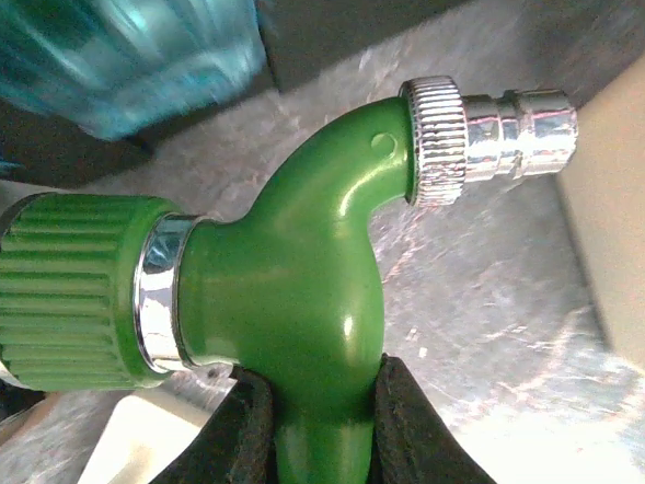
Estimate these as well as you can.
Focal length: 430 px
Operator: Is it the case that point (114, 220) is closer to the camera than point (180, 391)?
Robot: Yep
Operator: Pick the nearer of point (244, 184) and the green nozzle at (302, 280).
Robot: The green nozzle at (302, 280)
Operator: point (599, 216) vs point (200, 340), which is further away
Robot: Point (599, 216)
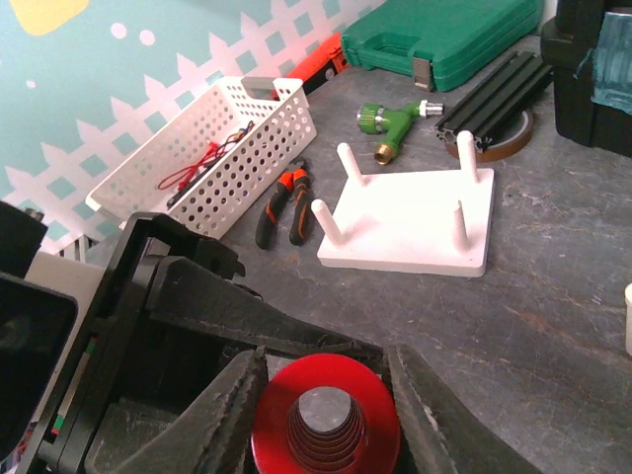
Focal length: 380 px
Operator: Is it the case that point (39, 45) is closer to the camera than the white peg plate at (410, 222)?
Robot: Nope
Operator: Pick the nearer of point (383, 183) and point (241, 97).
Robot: Point (383, 183)
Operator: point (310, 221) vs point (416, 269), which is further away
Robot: Point (310, 221)
